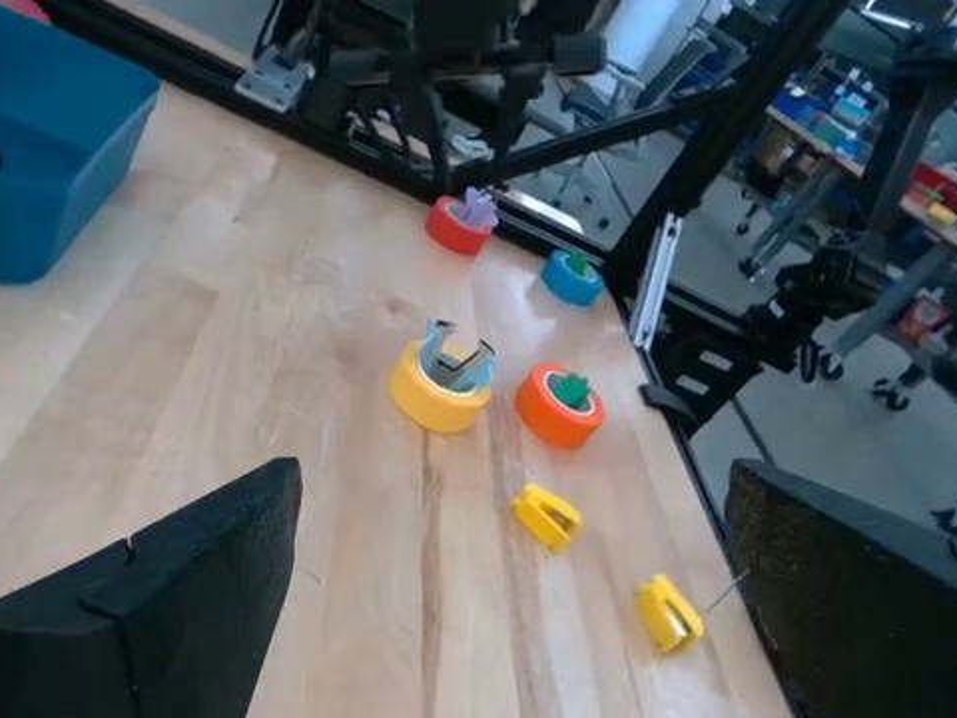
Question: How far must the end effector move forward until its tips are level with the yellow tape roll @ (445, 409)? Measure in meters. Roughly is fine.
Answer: 0.26 meters

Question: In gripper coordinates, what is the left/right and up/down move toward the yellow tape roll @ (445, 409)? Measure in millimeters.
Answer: 13 millimeters to the left, 103 millimeters down

